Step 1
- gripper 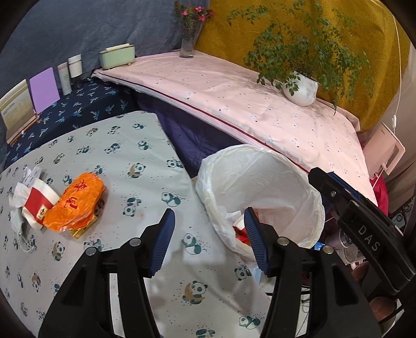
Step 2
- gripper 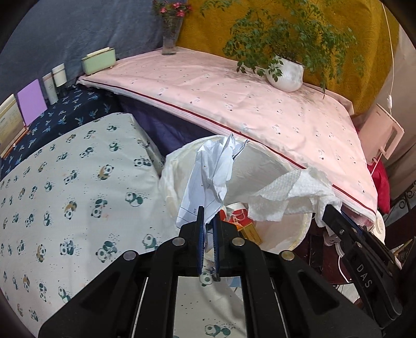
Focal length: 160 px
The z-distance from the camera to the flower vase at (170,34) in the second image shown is 72.4 cm.
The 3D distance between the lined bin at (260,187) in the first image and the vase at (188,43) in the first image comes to 97.7 cm.
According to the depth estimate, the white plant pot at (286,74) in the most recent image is 47.7 cm from the camera.
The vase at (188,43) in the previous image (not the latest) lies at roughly 79.5 cm from the camera.
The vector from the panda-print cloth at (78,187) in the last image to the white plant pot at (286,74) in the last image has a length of 71.2 cm.
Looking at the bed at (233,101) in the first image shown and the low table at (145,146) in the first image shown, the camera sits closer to the low table.
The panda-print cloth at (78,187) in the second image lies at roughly 22.4 cm from the camera.
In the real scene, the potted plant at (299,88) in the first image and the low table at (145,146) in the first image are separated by 60.3 cm, point to point.
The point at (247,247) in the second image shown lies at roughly 7.1 cm from the camera.
